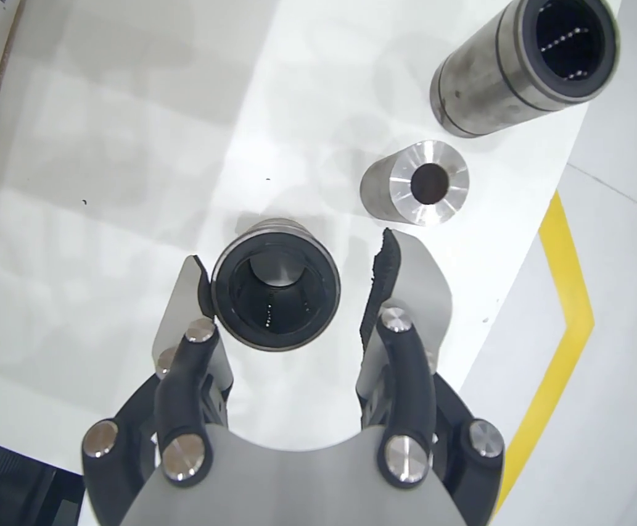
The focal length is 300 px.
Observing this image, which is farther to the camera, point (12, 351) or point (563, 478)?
point (563, 478)

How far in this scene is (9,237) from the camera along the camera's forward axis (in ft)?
0.517

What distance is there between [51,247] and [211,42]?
150 millimetres

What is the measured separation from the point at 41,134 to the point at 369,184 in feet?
0.610

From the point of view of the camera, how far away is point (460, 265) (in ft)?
0.627

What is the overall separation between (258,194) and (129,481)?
14.0 centimetres

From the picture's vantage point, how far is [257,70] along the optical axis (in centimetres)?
15.7

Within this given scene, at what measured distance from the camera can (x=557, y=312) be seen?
893 mm

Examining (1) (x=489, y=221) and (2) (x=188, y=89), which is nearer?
(2) (x=188, y=89)

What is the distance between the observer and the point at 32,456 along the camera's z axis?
185 mm

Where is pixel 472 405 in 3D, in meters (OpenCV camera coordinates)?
(0.472, 0.441, 0.907)

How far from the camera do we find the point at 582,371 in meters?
0.947

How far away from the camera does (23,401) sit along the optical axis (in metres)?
0.176

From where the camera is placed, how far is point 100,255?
0.544ft

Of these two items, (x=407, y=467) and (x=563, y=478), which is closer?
(x=407, y=467)

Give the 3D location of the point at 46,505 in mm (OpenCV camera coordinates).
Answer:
(-483, 434, 462)

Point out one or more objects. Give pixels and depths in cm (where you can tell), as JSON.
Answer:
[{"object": "black-ended bearing cylinder", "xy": [274, 300]}, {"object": "larger steel bearing", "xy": [525, 63], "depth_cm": 10.3}, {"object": "small steel sleeve", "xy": [417, 183], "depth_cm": 13.3}]

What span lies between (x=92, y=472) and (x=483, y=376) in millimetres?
1041
